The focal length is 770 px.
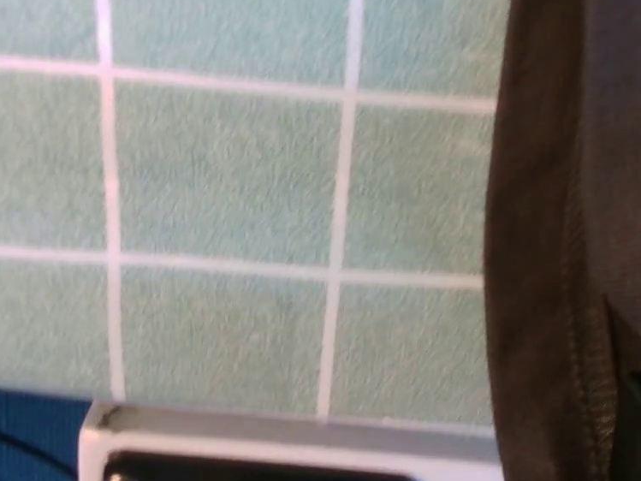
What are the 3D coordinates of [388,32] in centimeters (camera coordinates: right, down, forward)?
(1.3, -4.1, 15.1)

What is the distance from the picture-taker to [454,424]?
0.616 ft

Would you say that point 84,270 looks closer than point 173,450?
Yes

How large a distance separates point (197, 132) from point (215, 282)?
0.113ft

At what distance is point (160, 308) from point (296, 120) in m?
0.054

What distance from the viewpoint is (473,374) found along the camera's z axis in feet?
0.596

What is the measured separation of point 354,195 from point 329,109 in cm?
1.9

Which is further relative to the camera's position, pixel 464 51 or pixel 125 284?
pixel 125 284

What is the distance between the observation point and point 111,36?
153mm

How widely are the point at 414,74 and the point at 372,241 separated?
38 millimetres

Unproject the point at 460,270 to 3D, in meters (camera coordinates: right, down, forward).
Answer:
(0.031, 0.007, 0.171)

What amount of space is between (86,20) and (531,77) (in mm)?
86

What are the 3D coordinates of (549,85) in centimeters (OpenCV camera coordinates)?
(4.4, -3.0, 14.7)

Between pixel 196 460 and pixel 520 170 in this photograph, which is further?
pixel 196 460

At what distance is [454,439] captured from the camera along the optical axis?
0.633ft

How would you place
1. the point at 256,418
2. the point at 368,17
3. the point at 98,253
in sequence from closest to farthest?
the point at 368,17 → the point at 98,253 → the point at 256,418

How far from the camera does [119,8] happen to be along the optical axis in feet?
0.495

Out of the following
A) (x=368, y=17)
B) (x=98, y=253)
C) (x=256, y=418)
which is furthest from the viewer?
(x=256, y=418)

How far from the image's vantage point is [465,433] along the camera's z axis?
7.47 inches

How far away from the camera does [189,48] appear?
0.154m

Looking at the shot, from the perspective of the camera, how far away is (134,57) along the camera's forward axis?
155mm

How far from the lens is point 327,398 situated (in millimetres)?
186

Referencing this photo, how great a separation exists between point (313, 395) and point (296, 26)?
8.6cm
